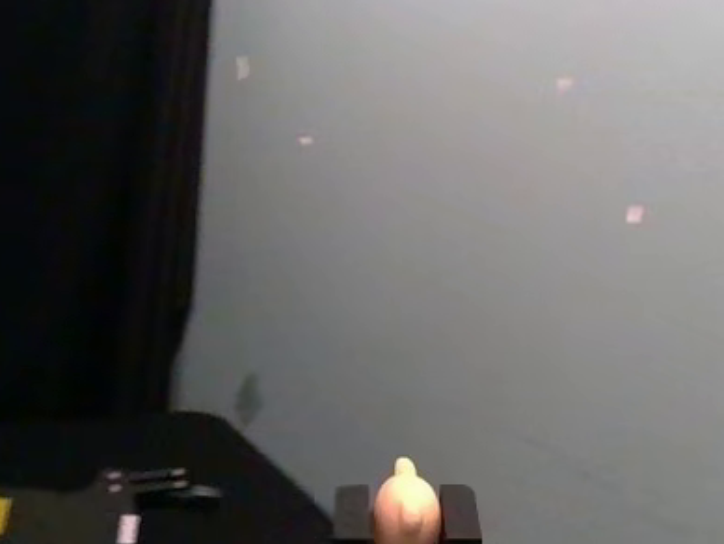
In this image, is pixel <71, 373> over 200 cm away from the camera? No
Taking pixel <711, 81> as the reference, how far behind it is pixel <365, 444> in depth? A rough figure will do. Around 28 cm
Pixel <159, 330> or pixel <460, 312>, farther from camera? Pixel <159, 330>
